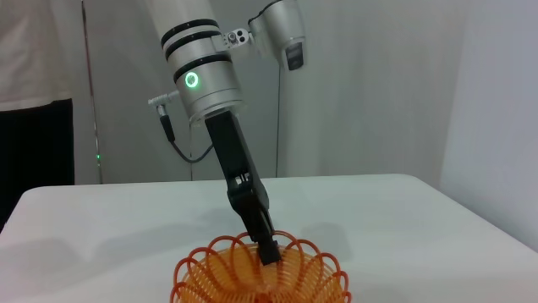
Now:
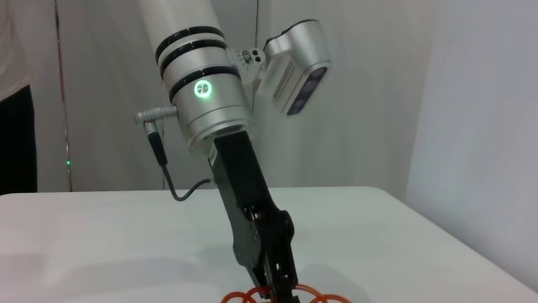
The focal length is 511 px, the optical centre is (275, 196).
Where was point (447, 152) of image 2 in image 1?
[484, 136]
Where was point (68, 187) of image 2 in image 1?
[99, 180]
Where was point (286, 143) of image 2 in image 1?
[314, 133]
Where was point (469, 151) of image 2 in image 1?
[507, 134]
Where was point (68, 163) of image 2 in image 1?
[97, 157]
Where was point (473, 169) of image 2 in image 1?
[511, 153]
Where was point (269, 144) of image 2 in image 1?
[296, 134]
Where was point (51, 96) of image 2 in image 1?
[80, 92]
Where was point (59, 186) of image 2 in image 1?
[91, 180]
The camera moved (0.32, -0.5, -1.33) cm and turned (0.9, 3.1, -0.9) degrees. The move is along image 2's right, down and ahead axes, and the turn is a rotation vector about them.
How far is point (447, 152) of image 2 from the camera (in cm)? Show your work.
In image 1: (484, 136)
Lens distortion: small
Corrected for the turn = (484, 136) rotated by (-0.9, -3.1, 0.9) degrees = (453, 148)
Shift in x = 453 - 447 = 6 px, too small to triangulate
Depth by eye ≈ 81.8 cm
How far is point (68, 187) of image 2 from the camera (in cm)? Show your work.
In image 1: (99, 180)
Lens distortion: small
Corrected for the turn = (99, 180) rotated by (-0.9, -3.1, 0.9) degrees = (68, 185)
Shift in y = 185 - 187 = -2 px, too small to triangulate
Depth by eye ≈ 208.0 cm
